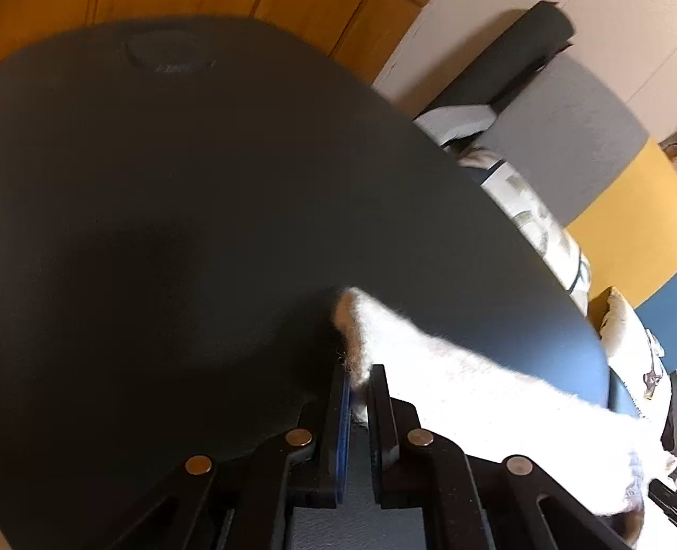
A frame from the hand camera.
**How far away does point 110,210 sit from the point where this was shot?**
Roughly 17.8 centimeters.

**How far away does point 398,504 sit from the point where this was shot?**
Roughly 6.8 centimeters.

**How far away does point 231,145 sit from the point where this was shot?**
Roughly 25.7 centimeters.

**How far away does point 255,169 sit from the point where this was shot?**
Roughly 25.3 centimeters.

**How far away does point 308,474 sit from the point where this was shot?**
Roughly 7.3 centimeters.

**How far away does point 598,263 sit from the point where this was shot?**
Roughly 83.8 centimeters.

